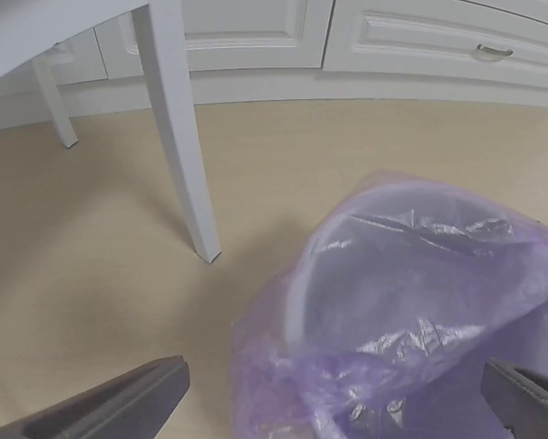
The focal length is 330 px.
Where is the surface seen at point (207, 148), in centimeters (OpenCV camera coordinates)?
(-12.2, -12.8, 58.8)

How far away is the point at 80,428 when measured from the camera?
0.057 metres

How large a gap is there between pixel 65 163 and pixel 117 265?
0.803 ft

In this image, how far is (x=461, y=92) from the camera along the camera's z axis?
687 millimetres

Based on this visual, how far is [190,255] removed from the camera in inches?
18.49

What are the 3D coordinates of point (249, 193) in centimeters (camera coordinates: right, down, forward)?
(-4.1, -4.2, 53.3)

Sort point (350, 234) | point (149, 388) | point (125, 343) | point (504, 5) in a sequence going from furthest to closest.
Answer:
point (504, 5), point (125, 343), point (350, 234), point (149, 388)

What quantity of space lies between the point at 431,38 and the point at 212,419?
734 mm

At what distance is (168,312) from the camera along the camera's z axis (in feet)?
1.390

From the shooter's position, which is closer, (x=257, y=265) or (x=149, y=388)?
(x=149, y=388)

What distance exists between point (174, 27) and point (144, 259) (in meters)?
0.344

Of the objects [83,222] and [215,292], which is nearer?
[215,292]

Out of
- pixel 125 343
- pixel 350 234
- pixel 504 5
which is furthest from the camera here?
pixel 504 5

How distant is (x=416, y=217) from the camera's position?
9.92 inches

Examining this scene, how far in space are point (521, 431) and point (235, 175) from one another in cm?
52.5

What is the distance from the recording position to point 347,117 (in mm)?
649

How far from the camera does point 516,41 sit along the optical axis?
1.780 ft

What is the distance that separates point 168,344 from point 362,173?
0.417 metres

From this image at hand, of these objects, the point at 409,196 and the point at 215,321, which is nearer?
the point at 409,196

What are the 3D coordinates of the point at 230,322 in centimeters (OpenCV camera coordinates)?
(-5.8, 13.3, 41.8)

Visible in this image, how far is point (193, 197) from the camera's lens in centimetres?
34.0

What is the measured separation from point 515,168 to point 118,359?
0.814 metres

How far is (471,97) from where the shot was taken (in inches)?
27.63
